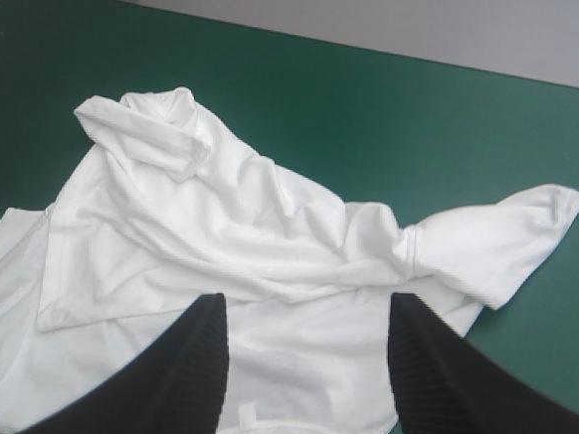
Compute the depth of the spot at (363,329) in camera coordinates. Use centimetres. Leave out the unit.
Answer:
46.0
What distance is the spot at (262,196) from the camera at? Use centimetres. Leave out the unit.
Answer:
54.7
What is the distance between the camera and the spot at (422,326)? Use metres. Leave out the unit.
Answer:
0.099
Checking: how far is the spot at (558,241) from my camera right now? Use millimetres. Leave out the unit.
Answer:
474
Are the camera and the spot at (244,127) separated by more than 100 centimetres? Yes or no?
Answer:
no
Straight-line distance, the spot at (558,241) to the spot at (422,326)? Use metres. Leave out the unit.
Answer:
0.441
